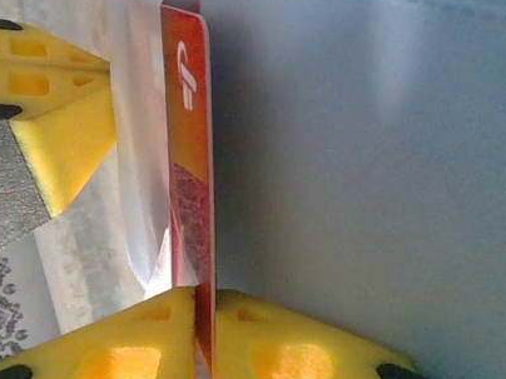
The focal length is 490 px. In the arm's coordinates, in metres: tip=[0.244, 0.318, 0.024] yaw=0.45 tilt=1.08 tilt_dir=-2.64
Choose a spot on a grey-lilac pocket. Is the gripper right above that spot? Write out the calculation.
Grey-lilac pocket: pixel (392, 148)
Spot straight below the gripper: (273, 284)
Error right in the image ≈ 0.020 m
Error up in the image ≈ 0.041 m
Image right, in the arm's axes = (cos(yaw), sin(yaw)) = (cos(0.45), sin(0.45)) = (0.900, 0.435)
Image up, in the arm's axes = (-sin(yaw), cos(yaw)) = (-0.435, 0.900)
Move = error right × image right + error up × image up = 0.020 × (0.900, 0.435) + 0.041 × (-0.435, 0.900) = (0.000, 0.046) m
Goal = tip + move = (0.244, 0.318) + (0.000, 0.046) = (0.244, 0.364) m
Distance to move = √(0.000² + 0.046²) = 0.046 m
Lined up (within 0.02 m)? 0.046 ≥ 0.02, so no
